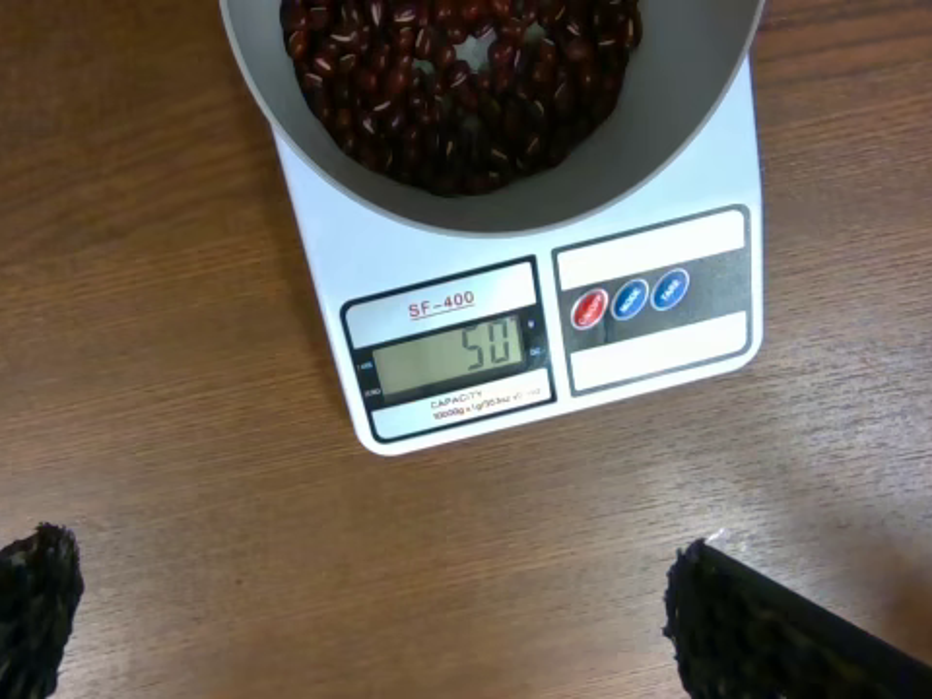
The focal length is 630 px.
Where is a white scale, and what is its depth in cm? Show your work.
Position in the image: (498, 331)
Edge pixels: (319, 300), (762, 226)
Span in pixels = √((762 − 319)² + (300 − 226)²) = 449 px
Actual span ≈ 15.3 cm
Depth = focal length × actual span ÷ span in pixels = 630 × 15.3 ÷ 449 = 21.5 cm
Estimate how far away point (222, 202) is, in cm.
22.5
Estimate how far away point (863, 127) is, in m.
0.228
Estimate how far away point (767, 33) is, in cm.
21.9
